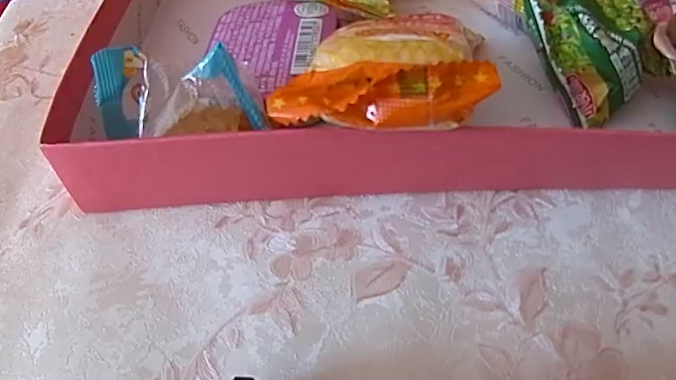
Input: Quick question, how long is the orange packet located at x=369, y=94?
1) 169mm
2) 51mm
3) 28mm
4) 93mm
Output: 2) 51mm
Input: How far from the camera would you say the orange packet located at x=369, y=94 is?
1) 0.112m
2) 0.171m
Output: 1) 0.112m
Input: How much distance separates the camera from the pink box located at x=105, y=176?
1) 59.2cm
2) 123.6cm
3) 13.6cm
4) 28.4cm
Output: 3) 13.6cm
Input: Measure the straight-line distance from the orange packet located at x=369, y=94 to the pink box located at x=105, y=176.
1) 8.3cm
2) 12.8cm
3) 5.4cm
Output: 1) 8.3cm
